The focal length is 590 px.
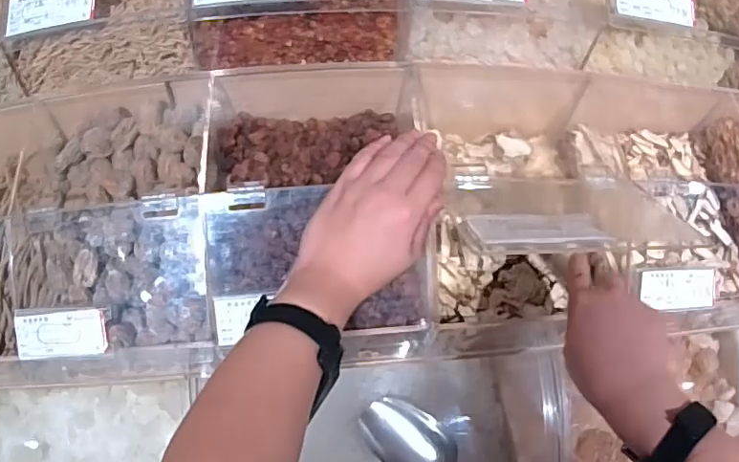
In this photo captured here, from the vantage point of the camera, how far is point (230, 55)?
0.540 meters

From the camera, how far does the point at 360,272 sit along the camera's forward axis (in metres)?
0.443

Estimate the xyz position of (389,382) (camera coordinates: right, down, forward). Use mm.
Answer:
(26, 213, 812)

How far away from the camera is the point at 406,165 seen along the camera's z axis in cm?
46.2

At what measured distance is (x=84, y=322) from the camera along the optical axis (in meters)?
0.463

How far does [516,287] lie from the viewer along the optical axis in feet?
1.864

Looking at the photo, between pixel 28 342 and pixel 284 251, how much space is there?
25.5 cm

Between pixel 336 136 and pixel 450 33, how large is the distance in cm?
15.3

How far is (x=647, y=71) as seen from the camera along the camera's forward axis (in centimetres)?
58.5

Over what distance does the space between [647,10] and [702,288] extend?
11.22 inches

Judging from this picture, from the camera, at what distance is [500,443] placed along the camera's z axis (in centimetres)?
79.5

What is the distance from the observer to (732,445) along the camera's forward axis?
1.009 feet

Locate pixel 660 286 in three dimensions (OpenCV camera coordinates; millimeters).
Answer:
(278, 50, 516)

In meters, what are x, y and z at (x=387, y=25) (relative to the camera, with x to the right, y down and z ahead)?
(0.012, -0.192, 0.527)

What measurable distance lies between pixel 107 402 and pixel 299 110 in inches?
17.23

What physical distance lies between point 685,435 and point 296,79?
47.3 centimetres

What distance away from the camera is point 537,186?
0.617 meters
